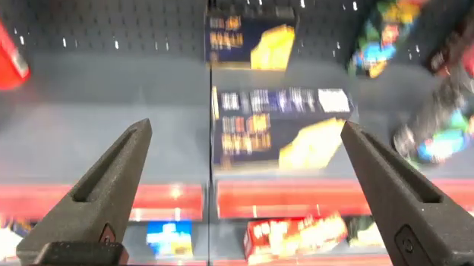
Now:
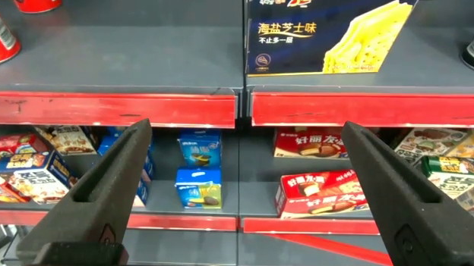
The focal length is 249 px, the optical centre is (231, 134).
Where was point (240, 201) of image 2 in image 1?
[210, 247]
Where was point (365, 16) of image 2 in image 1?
[310, 128]
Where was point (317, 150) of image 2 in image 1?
hidden
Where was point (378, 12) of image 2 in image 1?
[321, 127]
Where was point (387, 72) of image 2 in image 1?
[332, 161]
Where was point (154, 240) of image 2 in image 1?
out of view
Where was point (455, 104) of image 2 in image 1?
hidden
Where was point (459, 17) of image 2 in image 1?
[391, 100]
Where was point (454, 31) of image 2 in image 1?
[387, 116]
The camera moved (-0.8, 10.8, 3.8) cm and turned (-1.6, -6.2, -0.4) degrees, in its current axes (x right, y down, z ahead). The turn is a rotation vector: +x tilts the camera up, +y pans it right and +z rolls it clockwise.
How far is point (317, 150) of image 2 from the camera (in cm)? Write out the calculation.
Same point in image 1: hidden, so can't triangulate
Depth by eye ≈ 64.0 cm
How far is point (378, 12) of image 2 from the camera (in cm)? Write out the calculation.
Same point in image 1: (321, 127)
Lens distortion: small
Corrected for the turn = (321, 127) rotated by (1.6, 6.2, 0.4) degrees = (353, 120)
Disparity in y = 120 − 12 = 108 px
Pixels from centre = 120 − 134 = -14 px
Depth = (focal length × move down − pixels from centre × move ahead) ÷ disparity = (249 × 10.8 − (-14) × 3.8) ÷ 108 = (2689.2 − (-53.2)) ÷ 108 = 2742.4 ÷ 108 = 25.4 cm
